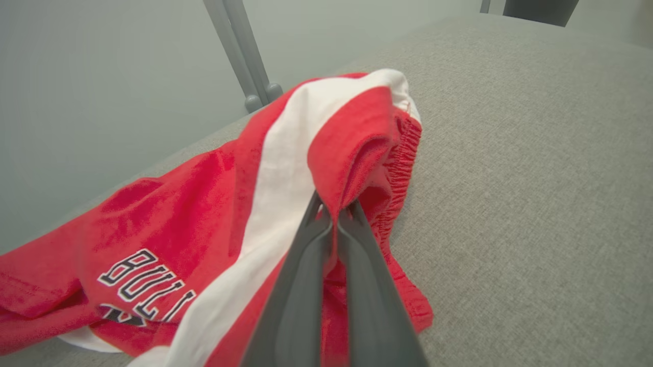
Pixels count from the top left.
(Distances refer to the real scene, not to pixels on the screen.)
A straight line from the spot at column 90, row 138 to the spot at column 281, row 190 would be 54 centimetres long.
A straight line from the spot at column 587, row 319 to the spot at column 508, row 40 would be 38 centimetres long.
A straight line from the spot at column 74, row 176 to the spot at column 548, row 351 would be 70 centimetres long.
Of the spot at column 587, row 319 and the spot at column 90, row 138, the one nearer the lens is the spot at column 587, row 319.
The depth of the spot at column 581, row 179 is 19 centimetres.
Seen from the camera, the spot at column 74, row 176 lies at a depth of 47 centimetres.
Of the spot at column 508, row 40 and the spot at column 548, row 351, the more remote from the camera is the spot at column 508, row 40.
